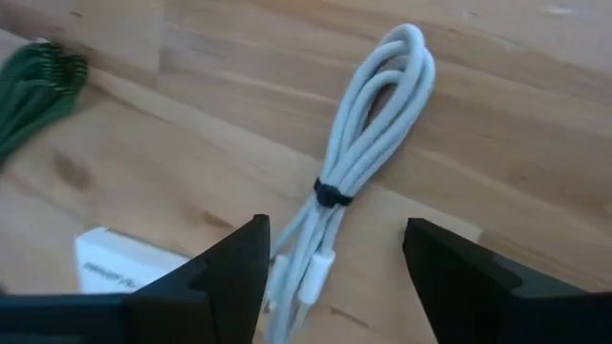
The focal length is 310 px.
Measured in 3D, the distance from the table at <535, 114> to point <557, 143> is 1.0 cm.
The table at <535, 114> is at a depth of 8.4 cm.
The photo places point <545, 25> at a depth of 7.9 cm.
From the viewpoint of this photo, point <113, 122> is 15.1 cm away.
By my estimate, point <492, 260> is 7.0 cm from the camera.
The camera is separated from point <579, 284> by 8.9 cm.
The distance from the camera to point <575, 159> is 8.3 cm.
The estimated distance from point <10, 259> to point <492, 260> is 31.1 cm.
